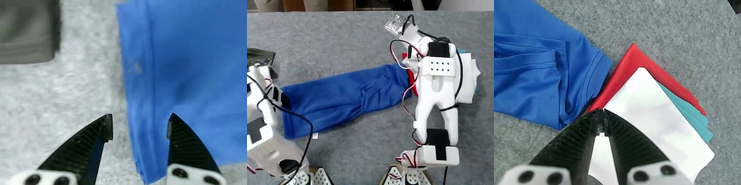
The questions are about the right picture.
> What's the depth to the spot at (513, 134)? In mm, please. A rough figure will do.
222
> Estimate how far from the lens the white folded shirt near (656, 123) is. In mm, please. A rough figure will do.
231
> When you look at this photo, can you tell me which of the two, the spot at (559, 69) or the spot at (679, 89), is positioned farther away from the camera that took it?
spot at (679, 89)
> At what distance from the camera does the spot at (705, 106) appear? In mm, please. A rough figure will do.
324
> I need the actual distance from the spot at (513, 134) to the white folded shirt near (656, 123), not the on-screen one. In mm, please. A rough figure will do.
184
